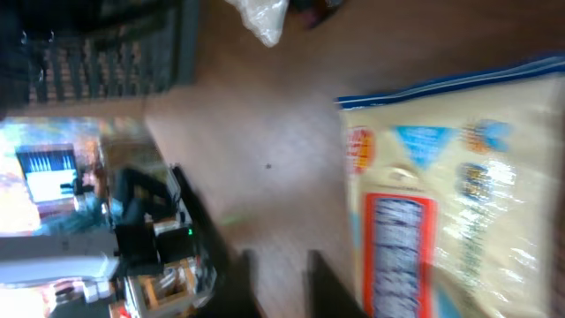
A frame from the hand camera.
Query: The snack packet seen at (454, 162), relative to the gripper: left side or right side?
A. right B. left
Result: A
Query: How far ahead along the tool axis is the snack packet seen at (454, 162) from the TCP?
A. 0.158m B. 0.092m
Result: B
